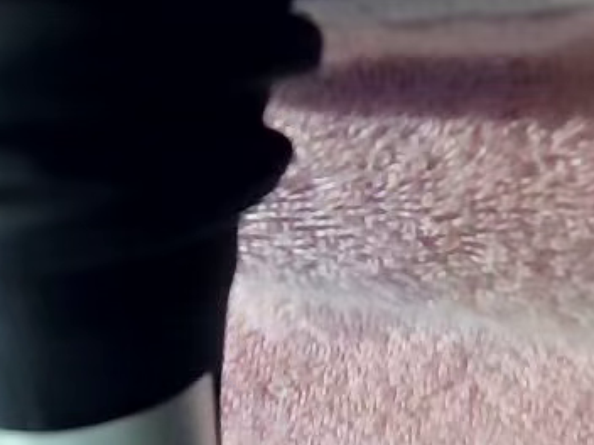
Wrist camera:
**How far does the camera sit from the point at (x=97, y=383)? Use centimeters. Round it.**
around 7 centimeters

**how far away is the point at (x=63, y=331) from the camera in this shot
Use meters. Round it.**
around 0.07 meters

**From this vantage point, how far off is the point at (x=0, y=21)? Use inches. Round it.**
around 2 inches

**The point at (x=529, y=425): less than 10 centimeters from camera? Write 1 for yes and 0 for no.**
0

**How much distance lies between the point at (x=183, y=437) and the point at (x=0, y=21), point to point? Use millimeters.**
around 59 millimeters

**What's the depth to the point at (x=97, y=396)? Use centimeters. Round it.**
around 7 centimeters

